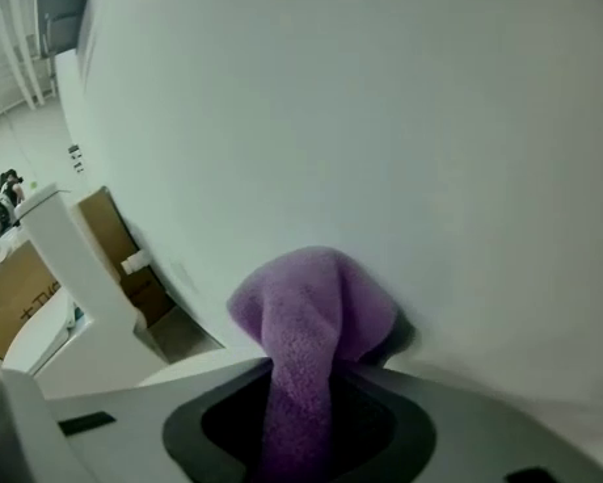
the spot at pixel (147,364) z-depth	18.9in
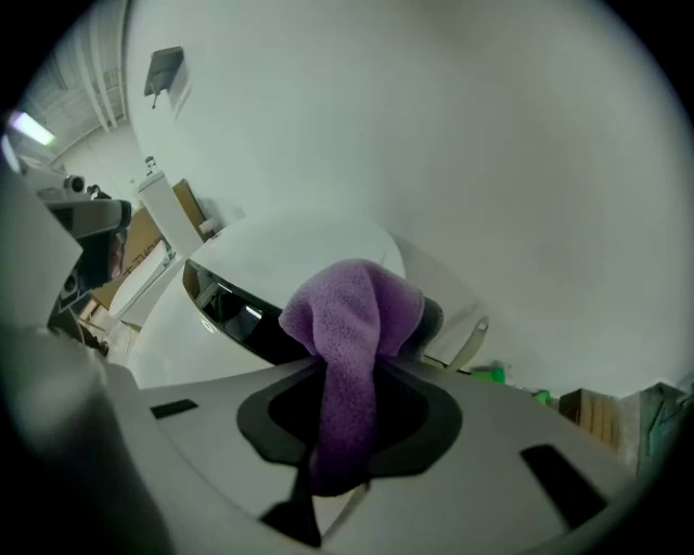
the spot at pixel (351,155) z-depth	8.2in
